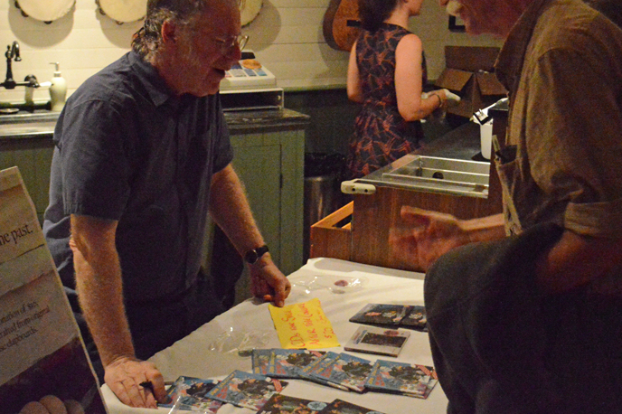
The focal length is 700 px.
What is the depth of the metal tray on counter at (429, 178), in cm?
248.0
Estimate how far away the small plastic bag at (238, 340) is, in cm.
170.2
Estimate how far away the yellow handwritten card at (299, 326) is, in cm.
177.9
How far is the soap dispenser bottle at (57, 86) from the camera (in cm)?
409.0
